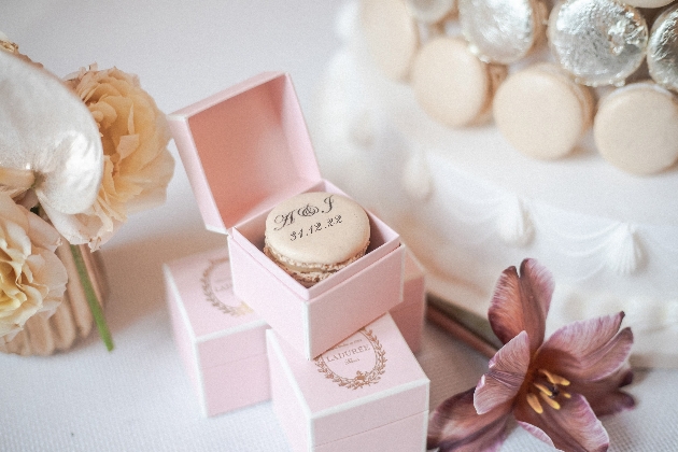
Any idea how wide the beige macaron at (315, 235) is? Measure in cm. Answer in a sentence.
The beige macaron at (315, 235) measures 4.3 centimetres across.

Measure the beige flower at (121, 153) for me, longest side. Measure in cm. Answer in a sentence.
From one end to the other, the beige flower at (121, 153) is roughly 6.5 centimetres.

